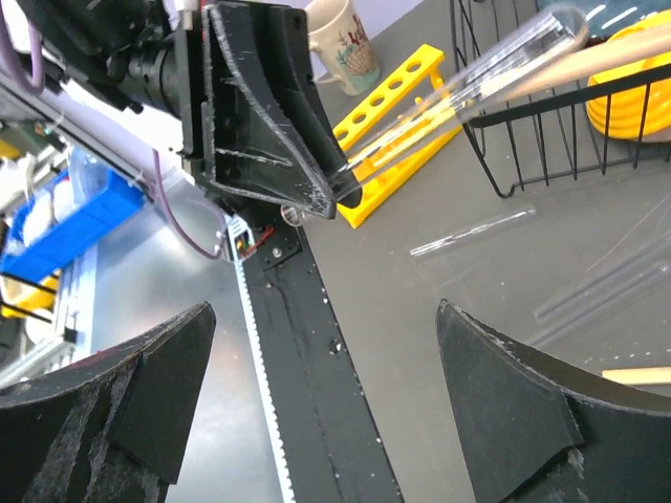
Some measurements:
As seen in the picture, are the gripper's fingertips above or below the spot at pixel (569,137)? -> Below.
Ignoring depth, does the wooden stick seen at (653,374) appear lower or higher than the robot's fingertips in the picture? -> Lower.
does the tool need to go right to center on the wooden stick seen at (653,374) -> Yes.
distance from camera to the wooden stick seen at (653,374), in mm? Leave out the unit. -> 333
